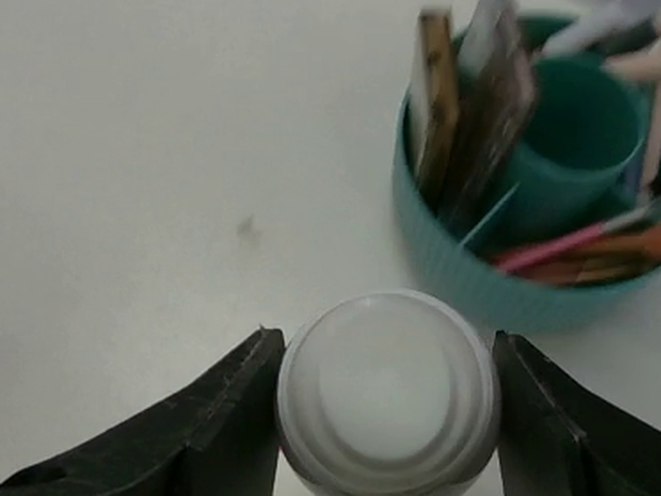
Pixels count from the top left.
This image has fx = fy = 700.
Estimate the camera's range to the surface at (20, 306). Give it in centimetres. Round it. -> 39 centimetres
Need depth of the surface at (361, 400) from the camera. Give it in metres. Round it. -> 0.12 metres
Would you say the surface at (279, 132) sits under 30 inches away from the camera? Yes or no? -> yes
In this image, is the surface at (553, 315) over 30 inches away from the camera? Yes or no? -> no
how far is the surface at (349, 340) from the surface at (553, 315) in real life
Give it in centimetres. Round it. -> 22 centimetres
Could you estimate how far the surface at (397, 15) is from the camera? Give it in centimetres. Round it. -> 46 centimetres
